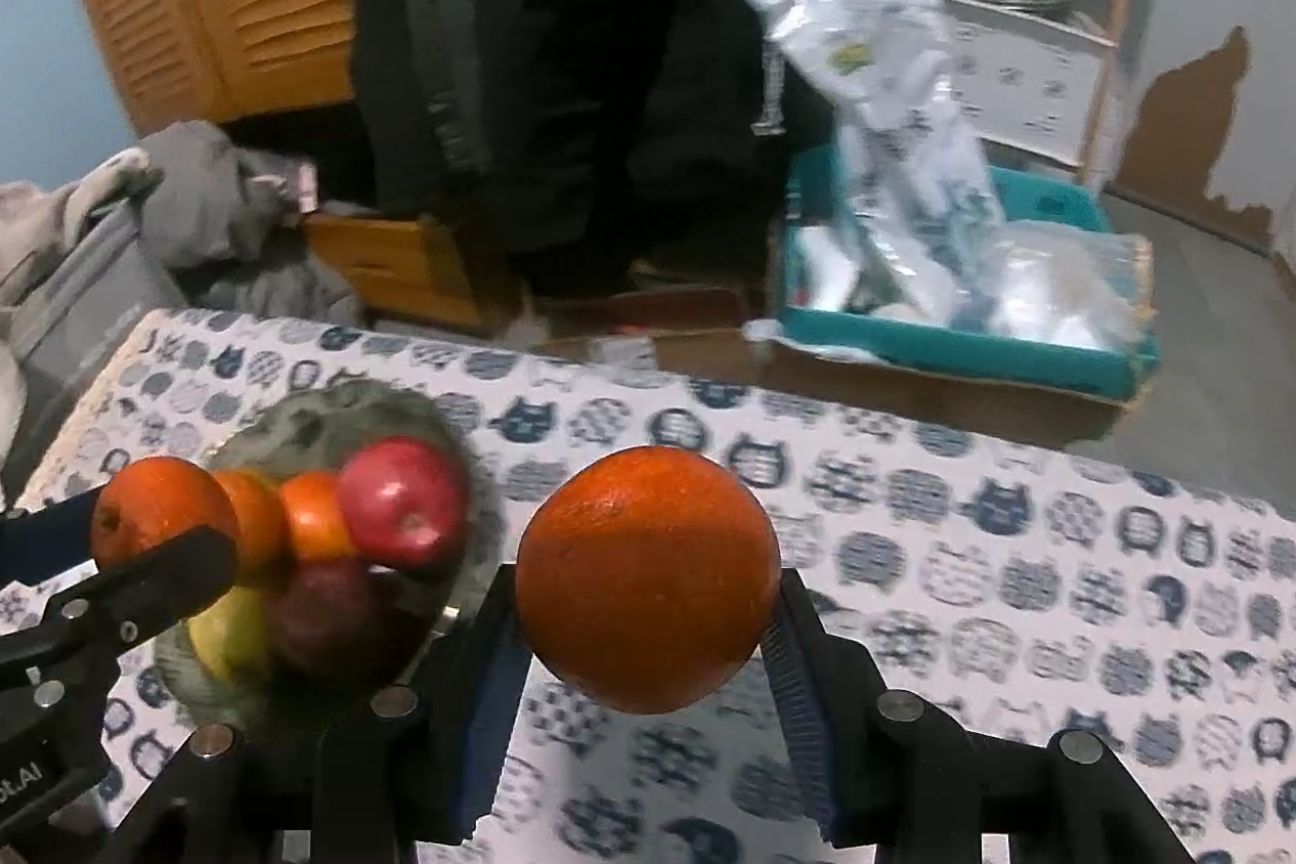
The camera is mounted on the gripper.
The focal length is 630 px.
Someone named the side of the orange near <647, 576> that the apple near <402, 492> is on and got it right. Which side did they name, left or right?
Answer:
left
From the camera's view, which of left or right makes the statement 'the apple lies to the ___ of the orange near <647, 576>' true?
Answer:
left
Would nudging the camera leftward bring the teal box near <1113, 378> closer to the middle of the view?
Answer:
no
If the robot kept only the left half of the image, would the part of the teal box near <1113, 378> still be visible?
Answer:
no
